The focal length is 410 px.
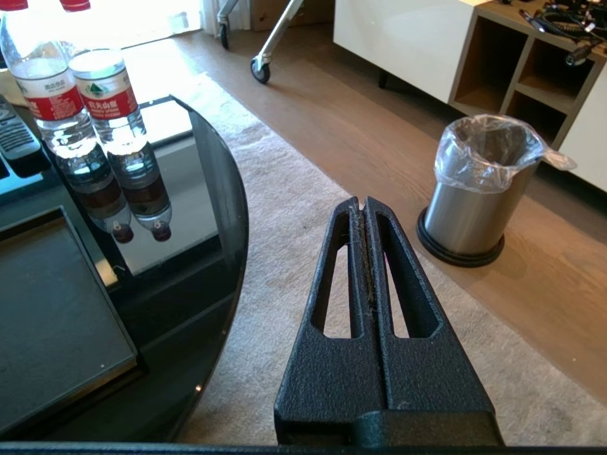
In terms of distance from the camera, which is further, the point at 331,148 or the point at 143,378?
the point at 331,148

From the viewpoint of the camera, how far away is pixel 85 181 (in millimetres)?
564

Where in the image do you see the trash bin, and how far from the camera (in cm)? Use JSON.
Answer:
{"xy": [477, 190], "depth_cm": 80.6}

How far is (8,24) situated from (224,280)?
370 mm

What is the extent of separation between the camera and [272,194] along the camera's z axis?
119.7 cm

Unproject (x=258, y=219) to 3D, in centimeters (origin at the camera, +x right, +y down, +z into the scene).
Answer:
(-12.1, -2.0, 113.0)

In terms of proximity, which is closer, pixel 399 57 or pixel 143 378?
pixel 143 378

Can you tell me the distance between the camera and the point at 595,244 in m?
1.060

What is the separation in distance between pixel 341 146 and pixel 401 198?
299 mm

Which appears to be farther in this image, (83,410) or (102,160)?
(102,160)

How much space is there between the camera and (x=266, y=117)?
148.8 cm

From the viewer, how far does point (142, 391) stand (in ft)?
1.201

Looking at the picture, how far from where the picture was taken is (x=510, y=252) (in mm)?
1044

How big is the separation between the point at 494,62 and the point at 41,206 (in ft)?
4.308

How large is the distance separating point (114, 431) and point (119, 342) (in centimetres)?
7.9

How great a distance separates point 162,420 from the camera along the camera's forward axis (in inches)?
13.70

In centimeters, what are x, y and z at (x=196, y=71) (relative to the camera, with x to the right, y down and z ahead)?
(-43.7, -63.7, 172.6)

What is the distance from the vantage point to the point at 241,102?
1554 mm
